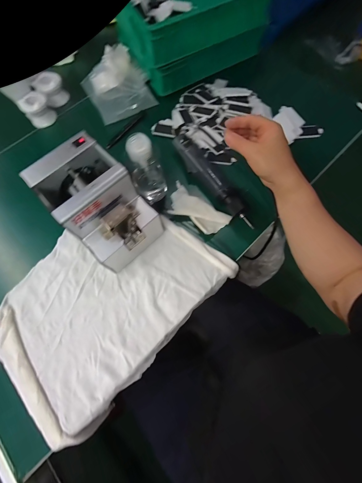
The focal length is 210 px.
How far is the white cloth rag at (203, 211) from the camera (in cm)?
43.9
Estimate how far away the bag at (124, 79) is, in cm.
56.6
